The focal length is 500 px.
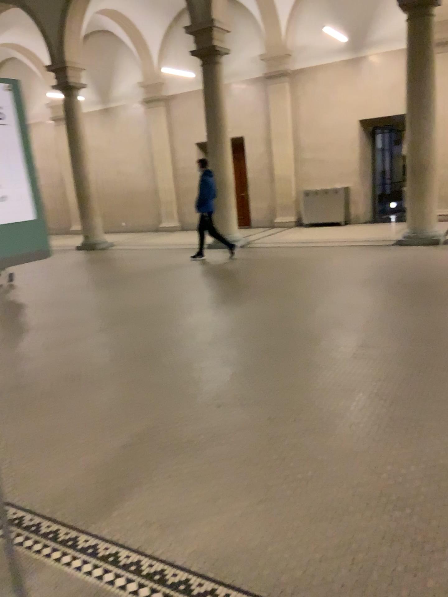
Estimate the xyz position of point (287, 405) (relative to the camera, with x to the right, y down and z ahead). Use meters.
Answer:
(0.44, 0.77, 3.39)

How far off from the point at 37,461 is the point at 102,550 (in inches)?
38.1

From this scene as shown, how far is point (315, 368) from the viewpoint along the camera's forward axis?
3.97m

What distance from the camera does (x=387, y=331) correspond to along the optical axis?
15.2 ft

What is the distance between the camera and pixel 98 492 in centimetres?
261

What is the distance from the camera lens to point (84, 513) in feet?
8.07

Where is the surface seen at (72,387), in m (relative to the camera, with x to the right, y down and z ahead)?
(-1.22, 0.77, 4.04)

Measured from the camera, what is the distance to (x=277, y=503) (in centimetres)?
240

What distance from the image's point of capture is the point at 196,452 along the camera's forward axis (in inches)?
115

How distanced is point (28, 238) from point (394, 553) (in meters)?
1.89

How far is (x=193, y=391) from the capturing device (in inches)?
148

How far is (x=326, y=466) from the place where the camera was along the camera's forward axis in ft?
8.73

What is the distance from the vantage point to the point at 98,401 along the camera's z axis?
3742 millimetres

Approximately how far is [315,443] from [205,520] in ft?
2.82

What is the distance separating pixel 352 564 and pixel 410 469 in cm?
75

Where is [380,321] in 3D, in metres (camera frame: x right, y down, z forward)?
(1.54, 0.29, 4.89)

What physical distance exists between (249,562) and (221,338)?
2.88 m
